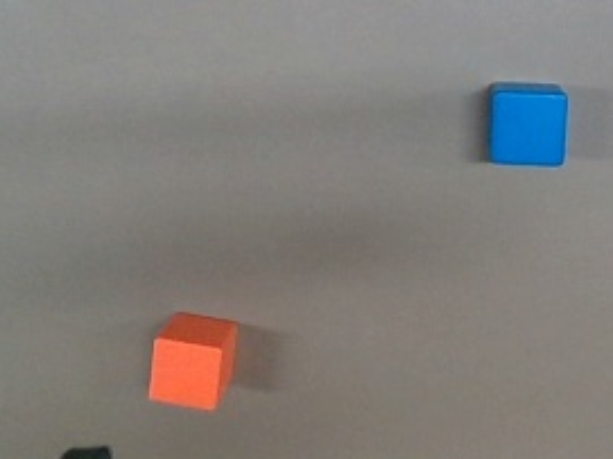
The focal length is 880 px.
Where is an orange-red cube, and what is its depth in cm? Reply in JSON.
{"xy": [191, 374], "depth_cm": 62.8}
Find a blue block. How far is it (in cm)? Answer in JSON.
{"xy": [528, 111], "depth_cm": 58.4}
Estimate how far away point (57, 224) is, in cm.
66.2
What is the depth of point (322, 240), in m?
0.656
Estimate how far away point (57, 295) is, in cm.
67.3
